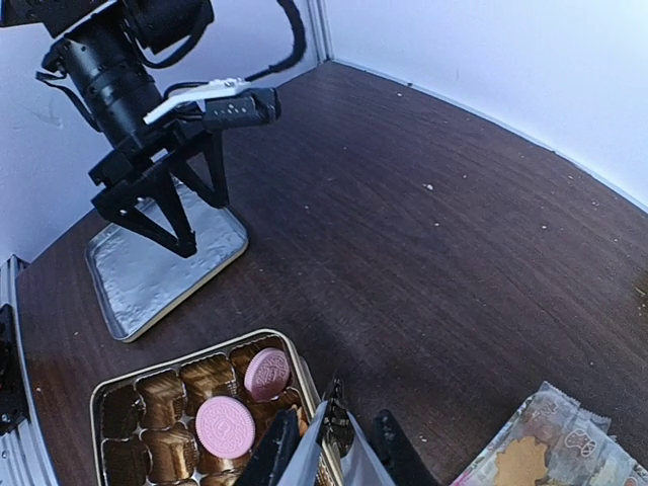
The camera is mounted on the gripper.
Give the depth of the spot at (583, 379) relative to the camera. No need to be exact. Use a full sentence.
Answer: Along the camera's viewing axis, the spot at (583, 379) is 22 centimetres out.
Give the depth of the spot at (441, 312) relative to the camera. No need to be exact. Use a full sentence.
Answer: Along the camera's viewing axis, the spot at (441, 312) is 29 centimetres out.
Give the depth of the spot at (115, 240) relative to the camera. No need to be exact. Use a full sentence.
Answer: Along the camera's viewing axis, the spot at (115, 240) is 40 centimetres out.
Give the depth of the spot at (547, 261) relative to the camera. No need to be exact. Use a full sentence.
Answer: Along the camera's viewing axis, the spot at (547, 261) is 30 centimetres out.
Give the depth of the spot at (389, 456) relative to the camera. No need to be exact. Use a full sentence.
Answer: Along the camera's viewing axis, the spot at (389, 456) is 7 centimetres out.
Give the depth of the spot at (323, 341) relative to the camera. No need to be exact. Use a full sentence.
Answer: Along the camera's viewing axis, the spot at (323, 341) is 29 centimetres out.
